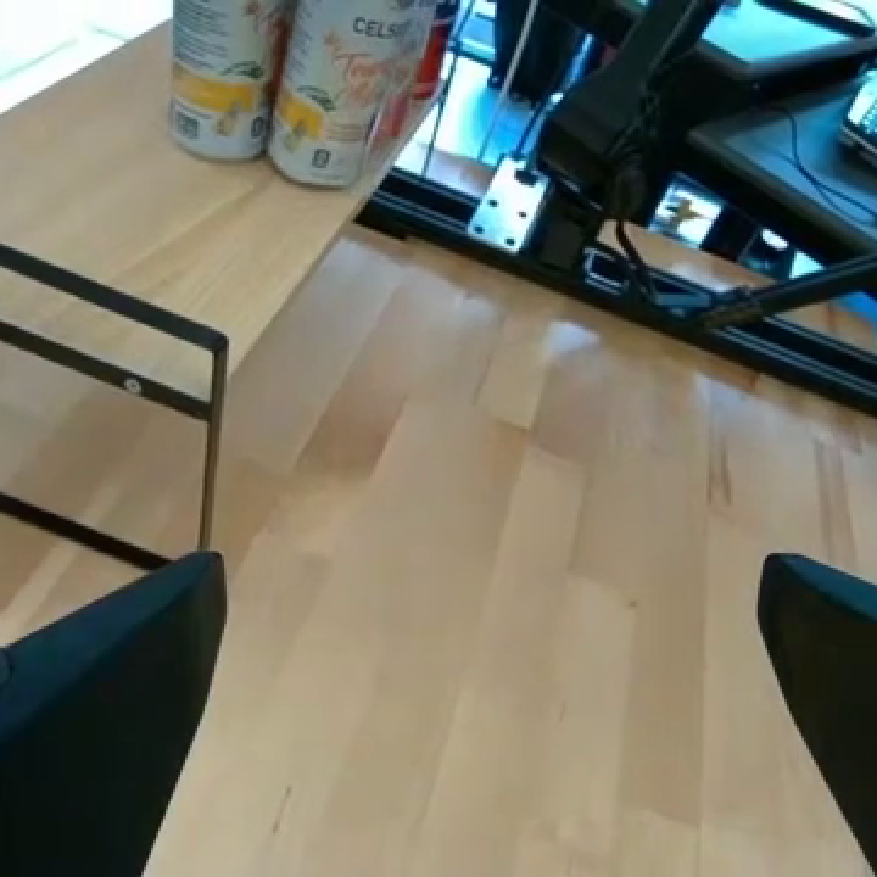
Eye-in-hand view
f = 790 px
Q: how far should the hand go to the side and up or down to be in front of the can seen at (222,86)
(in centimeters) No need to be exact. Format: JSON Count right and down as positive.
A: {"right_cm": -11, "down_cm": -9}
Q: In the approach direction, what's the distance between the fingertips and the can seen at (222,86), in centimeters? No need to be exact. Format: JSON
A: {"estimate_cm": 36}
